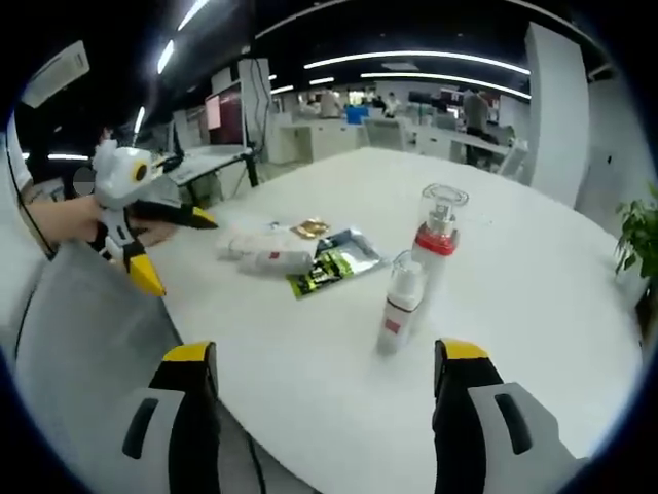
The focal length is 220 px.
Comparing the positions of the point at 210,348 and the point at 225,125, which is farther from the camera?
the point at 225,125

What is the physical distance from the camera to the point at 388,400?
0.569ft

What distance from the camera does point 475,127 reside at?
2827 mm

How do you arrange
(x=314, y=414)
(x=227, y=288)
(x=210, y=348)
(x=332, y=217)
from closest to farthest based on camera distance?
(x=210, y=348) < (x=314, y=414) < (x=227, y=288) < (x=332, y=217)

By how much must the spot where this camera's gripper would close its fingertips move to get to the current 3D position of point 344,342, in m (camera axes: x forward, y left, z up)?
(0.111, -0.012, -0.056)

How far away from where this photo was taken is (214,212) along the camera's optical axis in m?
0.576

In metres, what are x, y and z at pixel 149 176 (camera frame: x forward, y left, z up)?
(0.204, 0.229, 0.093)

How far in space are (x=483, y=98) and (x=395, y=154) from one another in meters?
3.650

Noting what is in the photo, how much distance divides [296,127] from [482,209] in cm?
321.7

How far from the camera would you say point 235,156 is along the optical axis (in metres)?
0.600

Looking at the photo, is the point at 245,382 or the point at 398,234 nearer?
the point at 245,382

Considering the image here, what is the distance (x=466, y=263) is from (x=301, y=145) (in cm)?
346.6

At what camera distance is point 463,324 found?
0.231 metres

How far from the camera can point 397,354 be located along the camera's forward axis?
8.53 inches

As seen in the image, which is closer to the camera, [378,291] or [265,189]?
[378,291]

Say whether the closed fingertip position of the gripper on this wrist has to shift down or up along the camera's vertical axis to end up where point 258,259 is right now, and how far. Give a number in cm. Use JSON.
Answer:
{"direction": "up", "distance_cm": 3.6}

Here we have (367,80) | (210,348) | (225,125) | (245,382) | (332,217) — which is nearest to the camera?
(210,348)

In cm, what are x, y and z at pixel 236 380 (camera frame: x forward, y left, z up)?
(20.0, 10.0, -15.1)

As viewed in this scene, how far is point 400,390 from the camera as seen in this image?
180mm

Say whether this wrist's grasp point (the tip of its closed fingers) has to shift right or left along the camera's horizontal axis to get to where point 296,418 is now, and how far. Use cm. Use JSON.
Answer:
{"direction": "left", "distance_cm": 4.0}

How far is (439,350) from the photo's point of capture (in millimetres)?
92

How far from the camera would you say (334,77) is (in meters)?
4.219

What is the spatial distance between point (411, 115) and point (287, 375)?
225.21 inches

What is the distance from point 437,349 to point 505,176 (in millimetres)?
1871

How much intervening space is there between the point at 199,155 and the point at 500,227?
106.4 cm

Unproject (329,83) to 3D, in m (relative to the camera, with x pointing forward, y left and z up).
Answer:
(4.317, -0.104, 4.078)

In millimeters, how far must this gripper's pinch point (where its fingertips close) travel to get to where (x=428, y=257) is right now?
104
